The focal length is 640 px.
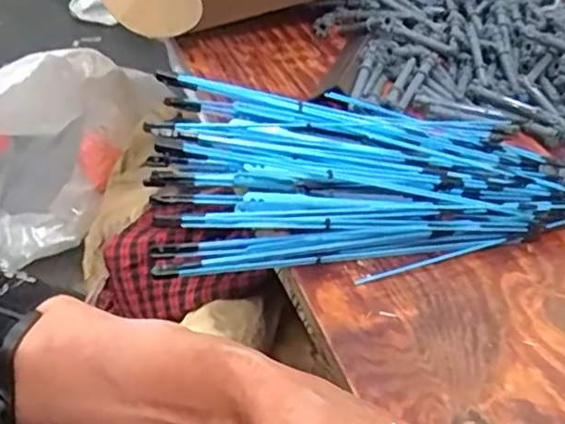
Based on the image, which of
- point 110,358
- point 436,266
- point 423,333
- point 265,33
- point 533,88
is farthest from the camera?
point 265,33

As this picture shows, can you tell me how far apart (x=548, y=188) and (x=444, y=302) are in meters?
0.15

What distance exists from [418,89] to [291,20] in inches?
8.95

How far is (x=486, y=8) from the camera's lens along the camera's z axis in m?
0.84

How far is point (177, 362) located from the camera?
288 millimetres

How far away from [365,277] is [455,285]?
0.230 ft

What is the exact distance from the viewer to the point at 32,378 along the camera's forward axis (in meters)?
0.31

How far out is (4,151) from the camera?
5.974 ft

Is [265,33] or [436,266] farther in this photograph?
[265,33]

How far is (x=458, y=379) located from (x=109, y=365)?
0.735 feet

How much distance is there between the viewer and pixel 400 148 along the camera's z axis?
534 millimetres

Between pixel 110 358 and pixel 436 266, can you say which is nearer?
pixel 110 358

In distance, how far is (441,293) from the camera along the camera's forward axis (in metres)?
0.47

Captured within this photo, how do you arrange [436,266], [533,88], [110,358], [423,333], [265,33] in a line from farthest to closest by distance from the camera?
[265,33] → [533,88] → [436,266] → [423,333] → [110,358]

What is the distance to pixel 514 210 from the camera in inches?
20.08

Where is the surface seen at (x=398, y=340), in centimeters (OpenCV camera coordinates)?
(7.9, 8.7, 42.6)

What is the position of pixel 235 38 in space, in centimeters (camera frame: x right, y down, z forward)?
(-5.5, -20.5, 77.8)

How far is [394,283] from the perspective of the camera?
0.47 metres

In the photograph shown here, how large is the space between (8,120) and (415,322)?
1282 millimetres

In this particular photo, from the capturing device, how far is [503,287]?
1.579 feet

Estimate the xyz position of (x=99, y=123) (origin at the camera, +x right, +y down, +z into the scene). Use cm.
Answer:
(-40.9, -19.6, 147.0)

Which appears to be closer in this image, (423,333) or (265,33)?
(423,333)

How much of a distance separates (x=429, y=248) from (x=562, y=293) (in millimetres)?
107
